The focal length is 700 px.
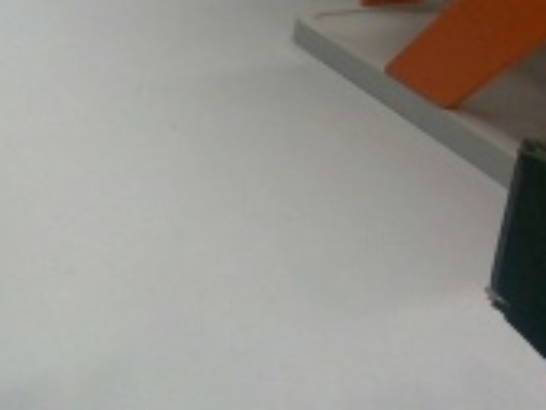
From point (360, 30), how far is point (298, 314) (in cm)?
20.7

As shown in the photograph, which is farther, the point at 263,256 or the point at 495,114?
the point at 495,114

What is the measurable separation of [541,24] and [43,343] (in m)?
0.18

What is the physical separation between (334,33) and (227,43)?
0.174 ft

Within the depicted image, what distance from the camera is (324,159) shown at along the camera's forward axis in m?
0.27

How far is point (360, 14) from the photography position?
1.242 feet

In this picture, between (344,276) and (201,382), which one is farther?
(344,276)

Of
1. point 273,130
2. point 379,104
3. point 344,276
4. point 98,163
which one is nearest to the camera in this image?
point 344,276

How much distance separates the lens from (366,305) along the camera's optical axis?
20.4 cm

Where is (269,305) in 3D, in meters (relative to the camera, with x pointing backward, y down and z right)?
(-0.198, 0.027, -0.002)

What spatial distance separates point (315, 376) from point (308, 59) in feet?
0.67

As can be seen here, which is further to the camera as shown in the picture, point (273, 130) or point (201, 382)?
point (273, 130)

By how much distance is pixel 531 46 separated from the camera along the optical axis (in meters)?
0.25

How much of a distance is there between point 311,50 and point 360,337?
196 millimetres

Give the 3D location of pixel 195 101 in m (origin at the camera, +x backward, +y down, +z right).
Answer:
(-0.296, -0.044, -0.033)

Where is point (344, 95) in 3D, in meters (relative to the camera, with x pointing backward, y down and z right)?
(-0.319, -0.049, 0.030)

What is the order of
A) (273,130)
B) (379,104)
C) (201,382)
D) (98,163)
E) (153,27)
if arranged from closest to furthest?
(201,382), (98,163), (273,130), (379,104), (153,27)

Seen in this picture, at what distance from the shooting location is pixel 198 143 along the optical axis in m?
0.27

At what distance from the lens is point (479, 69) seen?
0.27 metres

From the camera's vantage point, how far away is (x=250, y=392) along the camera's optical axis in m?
0.17

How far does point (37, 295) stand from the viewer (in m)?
0.19

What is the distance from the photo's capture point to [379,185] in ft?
0.85

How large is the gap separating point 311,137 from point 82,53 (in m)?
0.12
